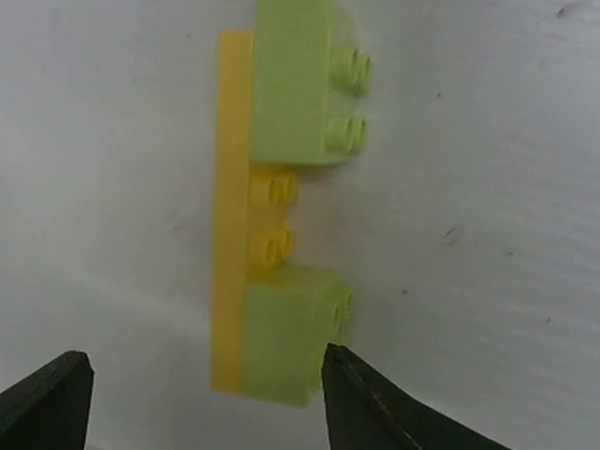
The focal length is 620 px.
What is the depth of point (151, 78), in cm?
19.6
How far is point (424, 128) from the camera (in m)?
0.17
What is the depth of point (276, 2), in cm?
14.7
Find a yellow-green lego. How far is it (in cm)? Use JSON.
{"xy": [309, 63], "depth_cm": 14.7}
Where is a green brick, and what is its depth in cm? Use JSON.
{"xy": [298, 307], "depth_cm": 15.8}
